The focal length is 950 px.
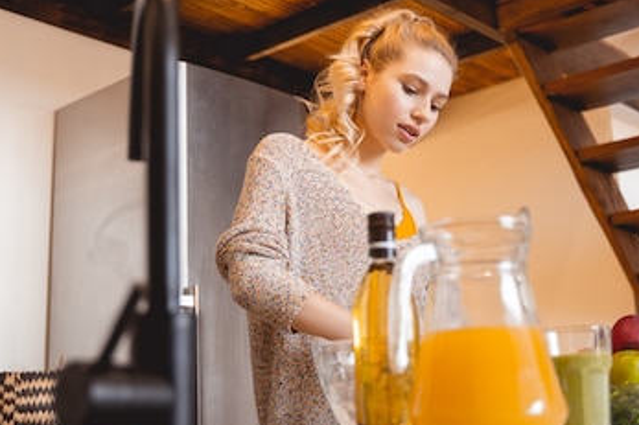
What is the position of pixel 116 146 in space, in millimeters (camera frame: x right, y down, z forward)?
(-731, -239, 3381)

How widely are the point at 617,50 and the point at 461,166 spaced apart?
1093 mm

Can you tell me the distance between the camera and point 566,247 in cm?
442

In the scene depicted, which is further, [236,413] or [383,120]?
[236,413]

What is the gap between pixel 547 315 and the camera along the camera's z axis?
4.47 metres

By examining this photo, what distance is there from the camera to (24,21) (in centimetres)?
374

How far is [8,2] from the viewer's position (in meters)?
3.69

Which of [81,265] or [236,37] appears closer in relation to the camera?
[81,265]

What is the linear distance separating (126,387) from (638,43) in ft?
15.2

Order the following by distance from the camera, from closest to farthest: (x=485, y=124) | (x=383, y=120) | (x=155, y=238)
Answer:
1. (x=155, y=238)
2. (x=383, y=120)
3. (x=485, y=124)

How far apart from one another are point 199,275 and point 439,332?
2.40 metres

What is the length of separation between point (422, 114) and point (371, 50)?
17cm

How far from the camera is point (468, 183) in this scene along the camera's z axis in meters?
4.88

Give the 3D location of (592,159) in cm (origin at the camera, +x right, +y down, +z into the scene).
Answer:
(97, -19, 343)

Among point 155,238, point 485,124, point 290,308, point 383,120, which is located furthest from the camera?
point 485,124

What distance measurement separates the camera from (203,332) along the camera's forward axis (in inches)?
127

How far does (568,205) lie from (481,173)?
1.75 ft

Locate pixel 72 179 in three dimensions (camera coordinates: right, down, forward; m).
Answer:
(-0.95, -0.13, 3.59)

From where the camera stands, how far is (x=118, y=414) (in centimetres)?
58

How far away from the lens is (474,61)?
4614 millimetres

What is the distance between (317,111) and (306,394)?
0.61 metres

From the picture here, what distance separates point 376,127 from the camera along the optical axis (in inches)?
73.0

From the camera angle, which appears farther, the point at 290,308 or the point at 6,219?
the point at 6,219
